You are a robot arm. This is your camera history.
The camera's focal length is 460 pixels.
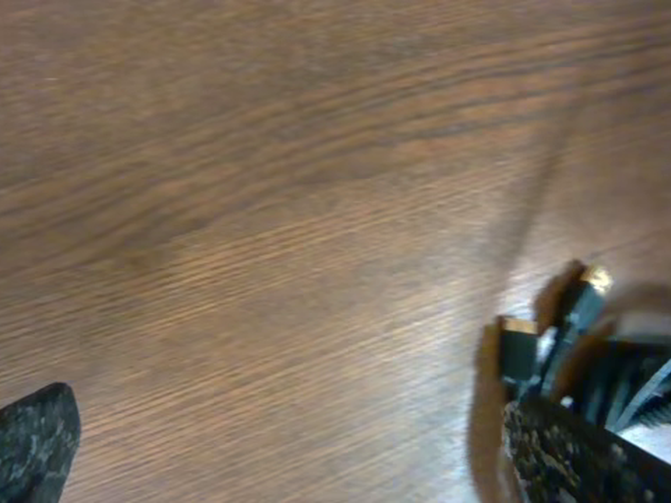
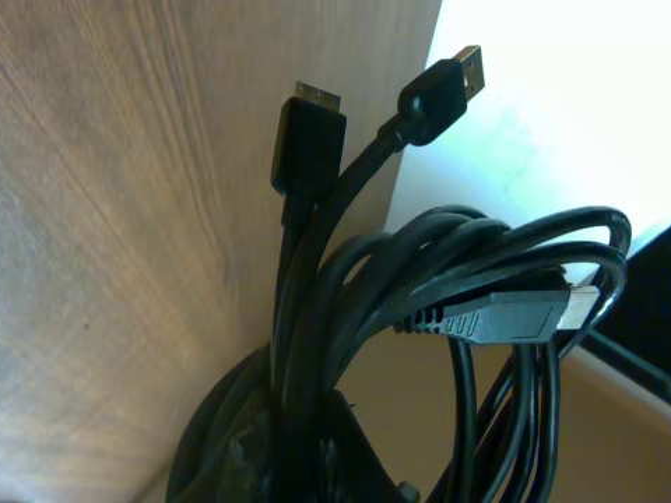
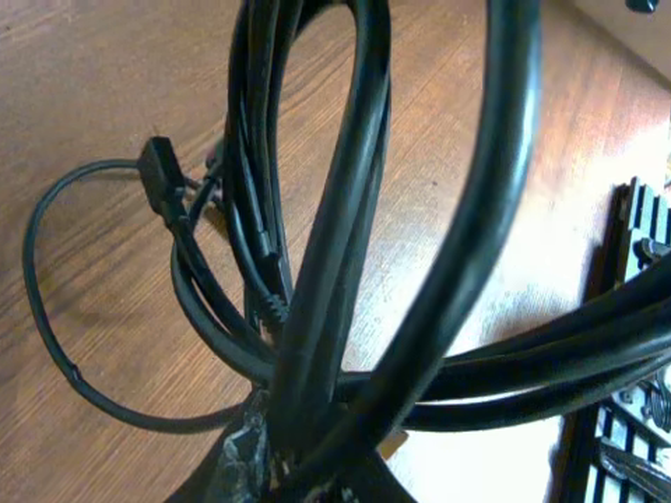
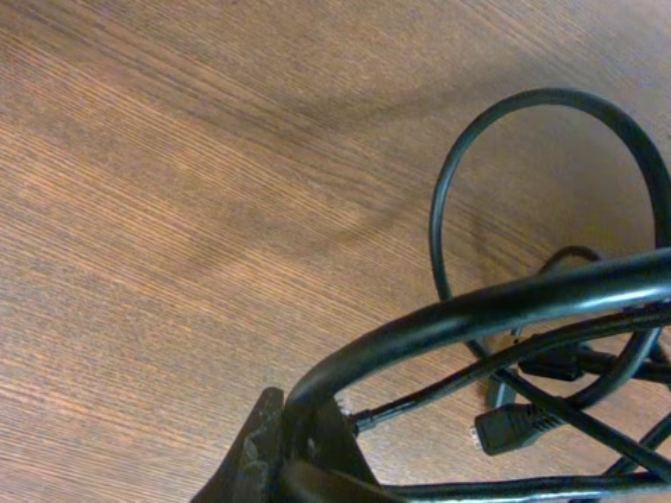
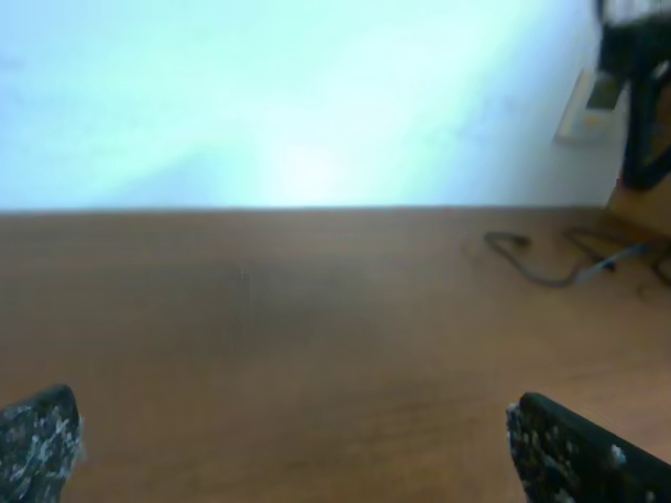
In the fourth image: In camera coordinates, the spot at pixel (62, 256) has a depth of 22.2 cm.
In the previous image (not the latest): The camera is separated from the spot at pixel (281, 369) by 26.1 cm.
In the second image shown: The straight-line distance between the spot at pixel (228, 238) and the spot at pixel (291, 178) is 38.8 cm.
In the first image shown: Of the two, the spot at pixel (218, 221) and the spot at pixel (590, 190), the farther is the spot at pixel (590, 190).
